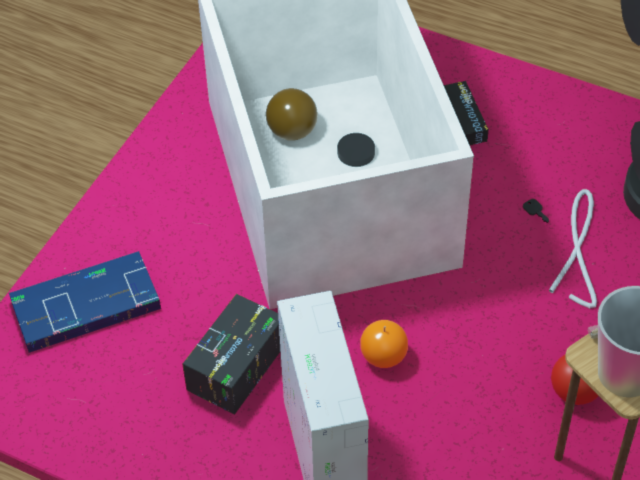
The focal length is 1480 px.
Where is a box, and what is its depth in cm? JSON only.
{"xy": [233, 354], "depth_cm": 179.3}
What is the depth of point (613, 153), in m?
2.065
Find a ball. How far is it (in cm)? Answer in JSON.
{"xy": [291, 114], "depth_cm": 203.1}
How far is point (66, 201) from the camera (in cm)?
308.3
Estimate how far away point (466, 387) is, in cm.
183.0
